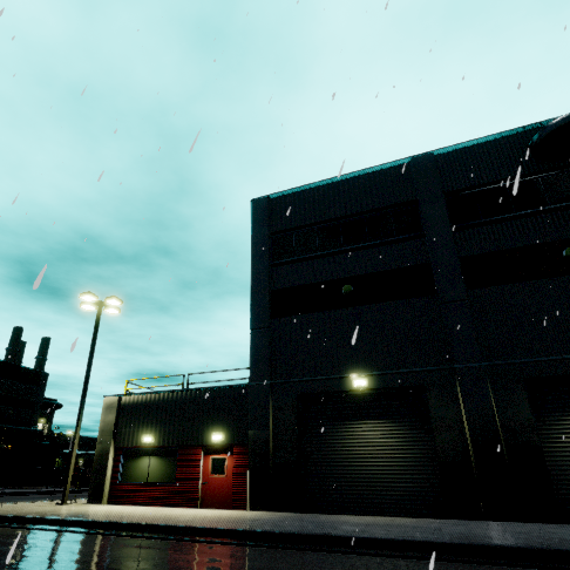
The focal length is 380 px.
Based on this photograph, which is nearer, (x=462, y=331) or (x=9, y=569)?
(x=9, y=569)

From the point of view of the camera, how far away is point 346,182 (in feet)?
63.6

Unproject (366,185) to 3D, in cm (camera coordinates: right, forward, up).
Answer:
(382, 1891, 470)

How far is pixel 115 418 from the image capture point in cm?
1721

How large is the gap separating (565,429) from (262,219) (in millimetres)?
14897

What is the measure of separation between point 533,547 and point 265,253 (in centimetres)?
1445

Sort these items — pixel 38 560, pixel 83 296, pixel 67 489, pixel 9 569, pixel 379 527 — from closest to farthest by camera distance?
pixel 9 569 → pixel 38 560 → pixel 379 527 → pixel 67 489 → pixel 83 296

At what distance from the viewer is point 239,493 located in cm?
1420

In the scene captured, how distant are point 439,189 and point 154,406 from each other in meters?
16.3

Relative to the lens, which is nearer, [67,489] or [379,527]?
[379,527]

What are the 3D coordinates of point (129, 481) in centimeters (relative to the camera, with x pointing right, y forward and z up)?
(-710, 1589, -895)

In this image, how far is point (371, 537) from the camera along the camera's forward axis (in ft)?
25.8

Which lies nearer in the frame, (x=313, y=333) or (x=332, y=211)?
(x=313, y=333)

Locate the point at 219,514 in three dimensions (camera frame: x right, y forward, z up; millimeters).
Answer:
(-2280, 12279, -7966)

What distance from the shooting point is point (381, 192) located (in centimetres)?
1845

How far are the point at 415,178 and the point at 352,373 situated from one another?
9.34m

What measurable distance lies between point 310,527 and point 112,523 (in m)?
5.49

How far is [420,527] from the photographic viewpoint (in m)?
9.87

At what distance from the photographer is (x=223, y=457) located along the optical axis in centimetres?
1515

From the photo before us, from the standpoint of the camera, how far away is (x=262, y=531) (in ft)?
27.8

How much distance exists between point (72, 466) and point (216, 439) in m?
7.14

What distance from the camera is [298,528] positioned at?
9200 mm

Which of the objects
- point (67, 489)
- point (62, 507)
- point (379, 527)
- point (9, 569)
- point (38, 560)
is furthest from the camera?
point (67, 489)
